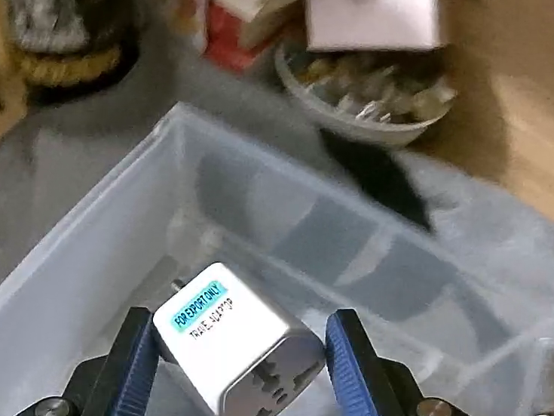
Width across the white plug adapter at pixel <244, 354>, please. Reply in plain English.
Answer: About 0.026 meters.
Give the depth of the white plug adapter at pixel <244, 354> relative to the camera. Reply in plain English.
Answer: Around 0.096 meters.
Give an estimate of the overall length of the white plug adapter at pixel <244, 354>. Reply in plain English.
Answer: around 0.038 meters
